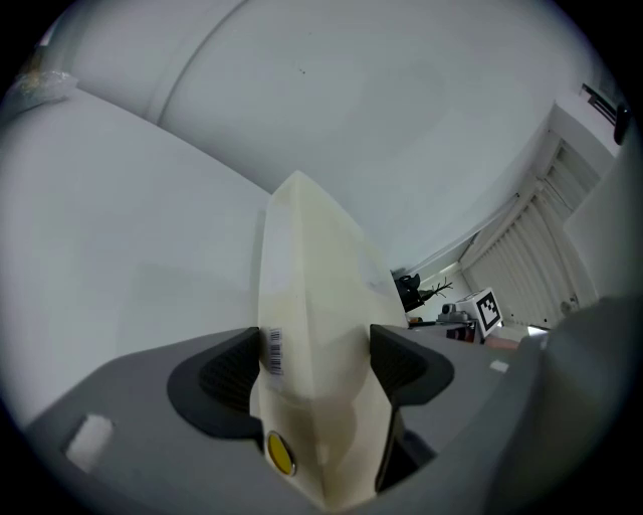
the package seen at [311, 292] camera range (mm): 79
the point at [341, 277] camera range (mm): 105
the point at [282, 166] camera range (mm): 308
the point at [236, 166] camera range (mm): 268
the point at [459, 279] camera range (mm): 3995
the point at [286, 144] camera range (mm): 270
